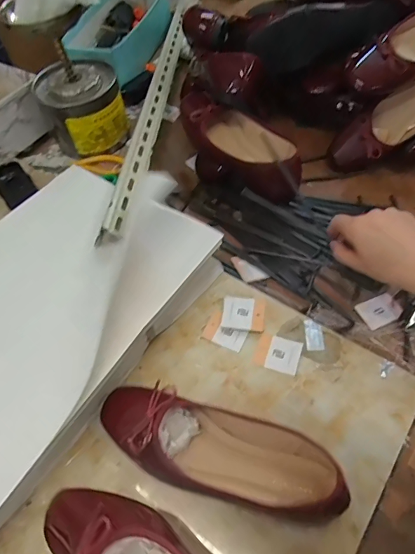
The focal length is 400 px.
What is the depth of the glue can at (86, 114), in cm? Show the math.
Opposite edges: (60, 61), (88, 156)
Physical size ≈ 16.5 cm
Apparent size = √((88 − 60)² + (156 − 61)²) = 99 px
Distance = focal length × physical size / apparent size = 400 × 16.5 / 99 = 66.7 cm
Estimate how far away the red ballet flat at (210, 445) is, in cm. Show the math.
Opposite edges: (100, 412), (350, 497)
Physical size ≈ 25.8 cm
Apparent size = √((350 − 100)² + (497 − 412)²) = 264 px
Distance = focal length × physical size / apparent size = 400 × 25.8 / 264 = 39.1 cm
